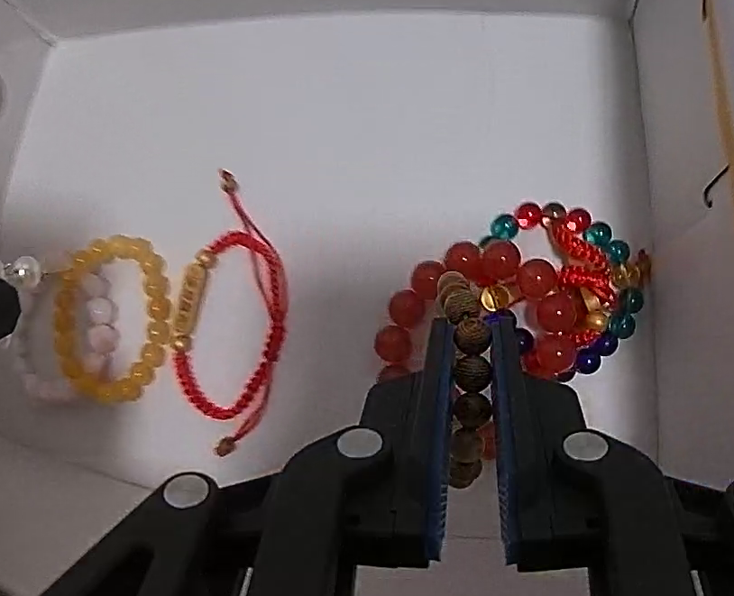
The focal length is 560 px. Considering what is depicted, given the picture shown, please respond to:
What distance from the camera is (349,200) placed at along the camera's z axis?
0.716ft

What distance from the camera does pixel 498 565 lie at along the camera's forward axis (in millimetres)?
190

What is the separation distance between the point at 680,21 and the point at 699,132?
0.143 ft

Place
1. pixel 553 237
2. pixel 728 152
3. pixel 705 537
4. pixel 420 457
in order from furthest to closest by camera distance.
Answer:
1. pixel 553 237
2. pixel 728 152
3. pixel 420 457
4. pixel 705 537

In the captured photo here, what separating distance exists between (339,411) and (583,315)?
0.313 ft

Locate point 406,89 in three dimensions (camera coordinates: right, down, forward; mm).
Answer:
(15, -87, 221)

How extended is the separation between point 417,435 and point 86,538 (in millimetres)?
221

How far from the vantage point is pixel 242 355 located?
217 mm

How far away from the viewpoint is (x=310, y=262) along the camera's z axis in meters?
0.217

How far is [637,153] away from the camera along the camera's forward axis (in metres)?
0.198

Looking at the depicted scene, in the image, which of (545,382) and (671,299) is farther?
(671,299)

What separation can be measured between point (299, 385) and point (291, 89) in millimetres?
125

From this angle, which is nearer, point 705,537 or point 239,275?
point 705,537

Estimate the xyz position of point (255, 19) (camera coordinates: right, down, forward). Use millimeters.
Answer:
(-59, -131, 243)

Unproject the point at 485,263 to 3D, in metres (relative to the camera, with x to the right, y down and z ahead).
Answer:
(0.041, -0.012, 0.187)

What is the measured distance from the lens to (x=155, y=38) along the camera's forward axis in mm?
254

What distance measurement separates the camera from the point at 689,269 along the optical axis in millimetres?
151

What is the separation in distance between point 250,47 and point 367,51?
59 millimetres

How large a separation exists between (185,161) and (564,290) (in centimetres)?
17.0

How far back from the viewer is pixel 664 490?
6.6cm

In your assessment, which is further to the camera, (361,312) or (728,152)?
(361,312)

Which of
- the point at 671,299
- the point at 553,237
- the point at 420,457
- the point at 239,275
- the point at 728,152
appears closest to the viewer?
the point at 420,457

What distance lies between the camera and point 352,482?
0.078 m
